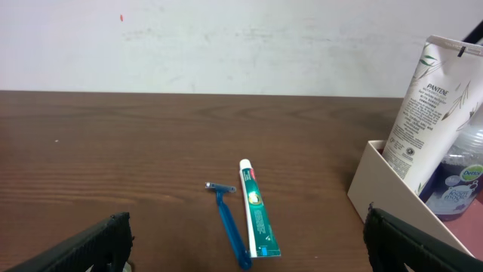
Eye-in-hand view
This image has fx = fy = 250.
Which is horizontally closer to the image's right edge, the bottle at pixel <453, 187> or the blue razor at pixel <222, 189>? the bottle
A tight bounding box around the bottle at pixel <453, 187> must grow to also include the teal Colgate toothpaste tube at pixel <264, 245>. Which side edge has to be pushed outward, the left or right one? left
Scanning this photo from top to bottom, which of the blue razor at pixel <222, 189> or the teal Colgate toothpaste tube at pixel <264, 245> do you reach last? the teal Colgate toothpaste tube
